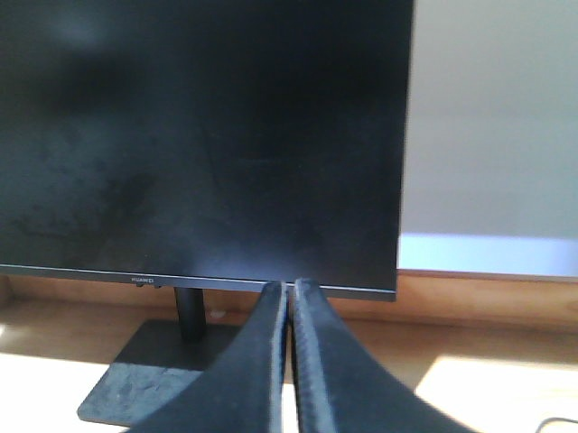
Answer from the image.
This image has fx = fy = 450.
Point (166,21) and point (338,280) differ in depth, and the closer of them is point (166,21).
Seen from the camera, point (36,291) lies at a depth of 773 mm.
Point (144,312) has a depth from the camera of 717 mm.
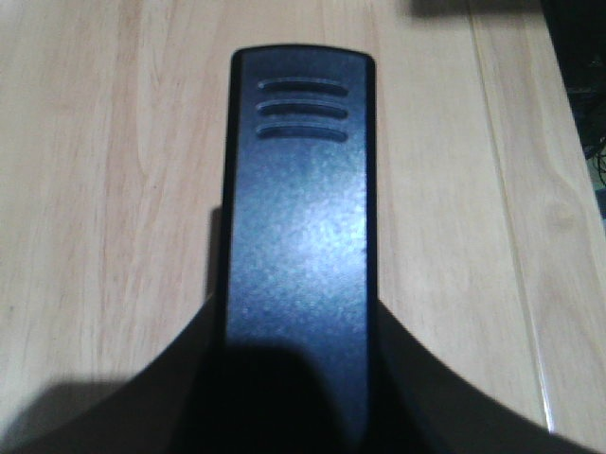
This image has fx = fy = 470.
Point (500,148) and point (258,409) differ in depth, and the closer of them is point (258,409).
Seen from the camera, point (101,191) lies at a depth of 186 mm.
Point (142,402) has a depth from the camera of 71 mm.
